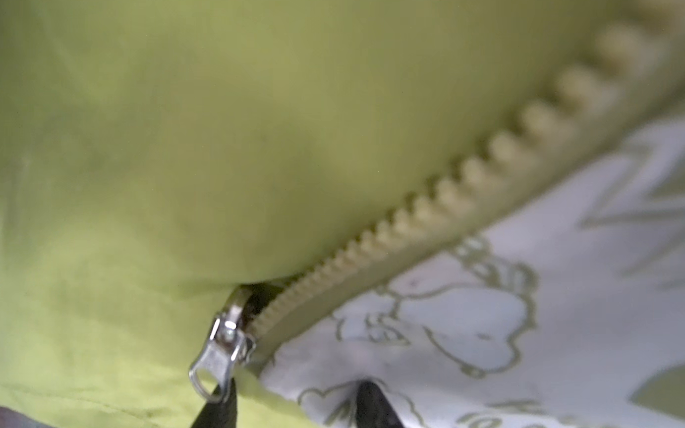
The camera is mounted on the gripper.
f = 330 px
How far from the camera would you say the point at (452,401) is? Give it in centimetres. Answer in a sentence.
The point at (452,401) sits about 8.9 centimeters away.
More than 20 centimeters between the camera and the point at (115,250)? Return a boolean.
False
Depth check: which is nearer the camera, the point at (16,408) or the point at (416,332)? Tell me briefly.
The point at (416,332), it seems.
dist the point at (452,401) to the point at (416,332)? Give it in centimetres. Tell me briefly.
About 2.5 centimeters, straight-line.
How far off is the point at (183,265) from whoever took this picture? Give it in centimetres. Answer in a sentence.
It's 7.5 centimeters away.
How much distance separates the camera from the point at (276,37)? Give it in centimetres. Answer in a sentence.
I'd say 5.6 centimeters.
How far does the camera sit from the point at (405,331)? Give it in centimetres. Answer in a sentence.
The depth is 7.7 centimeters.
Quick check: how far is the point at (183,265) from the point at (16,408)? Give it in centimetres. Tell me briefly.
approx 9.7 centimeters
